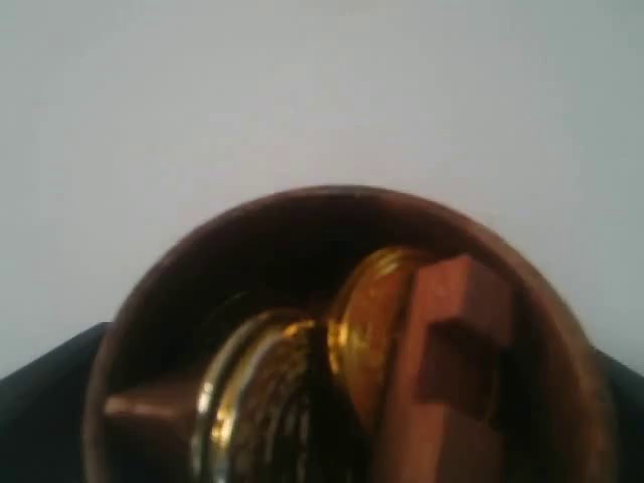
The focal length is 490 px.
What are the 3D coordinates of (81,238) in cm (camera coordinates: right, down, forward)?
(-8.8, 0.7, 18.3)

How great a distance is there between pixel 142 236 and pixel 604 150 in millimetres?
199

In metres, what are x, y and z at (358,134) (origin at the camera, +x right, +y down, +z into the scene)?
(0.018, -0.040, 0.231)

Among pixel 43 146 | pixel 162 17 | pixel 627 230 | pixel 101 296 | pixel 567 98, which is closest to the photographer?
pixel 101 296

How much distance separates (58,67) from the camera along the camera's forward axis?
264mm

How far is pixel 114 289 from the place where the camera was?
168 mm

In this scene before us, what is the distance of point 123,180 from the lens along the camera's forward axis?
205mm

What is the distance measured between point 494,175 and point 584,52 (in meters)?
0.128

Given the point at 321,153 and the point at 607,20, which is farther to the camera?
the point at 607,20

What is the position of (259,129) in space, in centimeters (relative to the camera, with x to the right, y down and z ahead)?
(-2.9, -4.2, 23.2)

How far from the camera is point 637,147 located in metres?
0.224

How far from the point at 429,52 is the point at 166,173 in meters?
0.165

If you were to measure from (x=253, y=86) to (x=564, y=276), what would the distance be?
0.558 ft

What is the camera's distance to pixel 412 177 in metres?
0.212

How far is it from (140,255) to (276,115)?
98 mm

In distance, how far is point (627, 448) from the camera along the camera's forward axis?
8.3 centimetres

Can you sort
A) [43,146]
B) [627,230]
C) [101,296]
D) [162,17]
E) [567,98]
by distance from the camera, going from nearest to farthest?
[101,296], [627,230], [43,146], [567,98], [162,17]

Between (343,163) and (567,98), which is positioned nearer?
(343,163)

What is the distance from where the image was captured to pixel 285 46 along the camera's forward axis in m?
0.285

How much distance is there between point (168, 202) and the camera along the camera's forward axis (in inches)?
7.74

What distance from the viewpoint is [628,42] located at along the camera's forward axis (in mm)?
293

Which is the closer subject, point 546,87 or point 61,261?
point 61,261

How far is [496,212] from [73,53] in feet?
0.775
